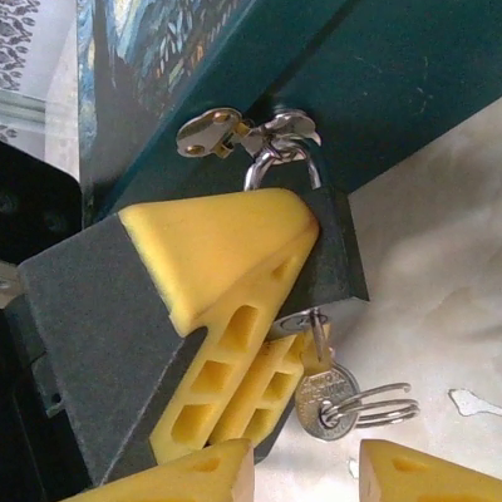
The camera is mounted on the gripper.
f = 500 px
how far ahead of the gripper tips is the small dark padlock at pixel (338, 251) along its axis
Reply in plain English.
In the pointing direction, the distance still to close between the jaws and the small dark padlock at pixel (338, 251) is 3.3 cm.

